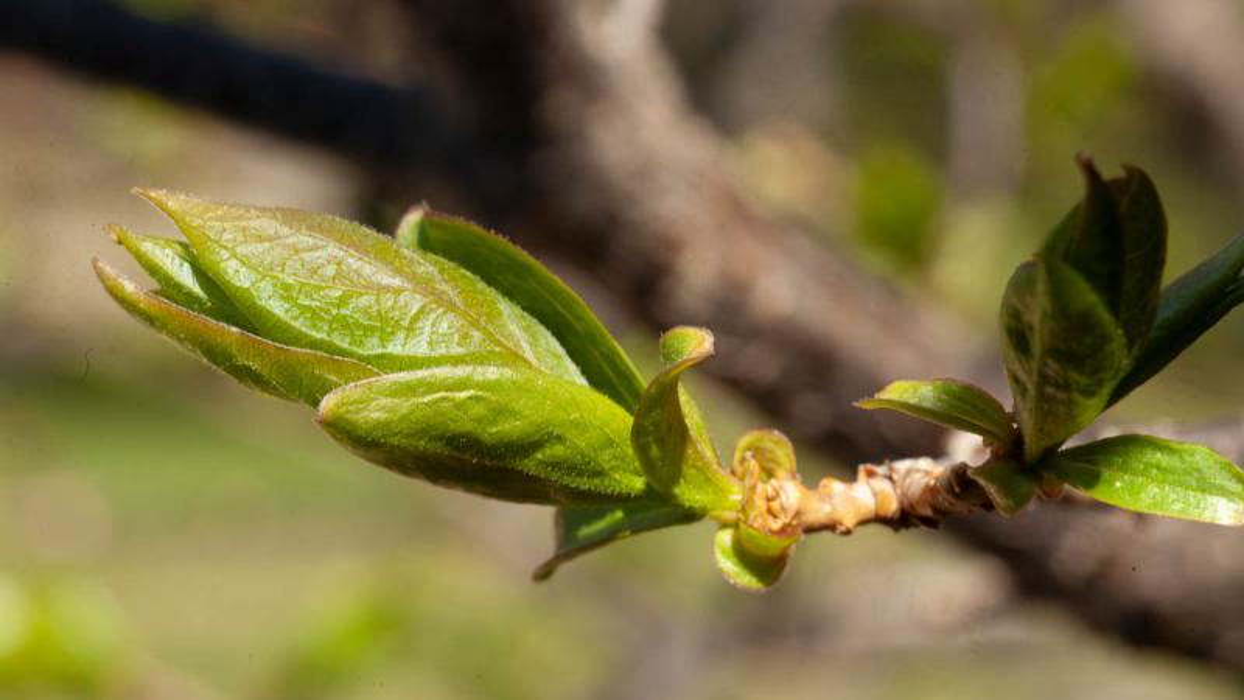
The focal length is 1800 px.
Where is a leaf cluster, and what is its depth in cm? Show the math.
Pixel: (440, 363)
Opposite edges: (114, 227), (786, 549)
Span in the image = sqrt((786 - 114)^2 + (549 - 227)^2) = 745 px
Real span: about 4.1 cm
Depth = focal length * real span / span in the image = 1800 * 4.1 / 745 = 9.9 cm
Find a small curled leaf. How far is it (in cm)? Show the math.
Pixel: (680, 431)
Opposite edges: (667, 332), (692, 509)
Span in the image = sqrt((692 - 667)^2 + (509 - 332)^2) = 179 px
Real span: about 1.0 cm
Depth = focal length * real span / span in the image = 1800 * 1.0 / 179 = 10.1 cm
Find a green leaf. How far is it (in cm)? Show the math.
Pixel: (358, 291)
Opposite edges: (140, 192), (579, 375)
Span in the image = sqrt((579 - 140)^2 + (375 - 192)^2) = 476 px
Real span: about 2.6 cm
Depth = focal length * real span / span in the image = 1800 * 2.6 / 476 = 9.8 cm
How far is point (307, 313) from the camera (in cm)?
9.7
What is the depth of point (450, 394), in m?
0.095
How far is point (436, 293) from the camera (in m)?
0.099
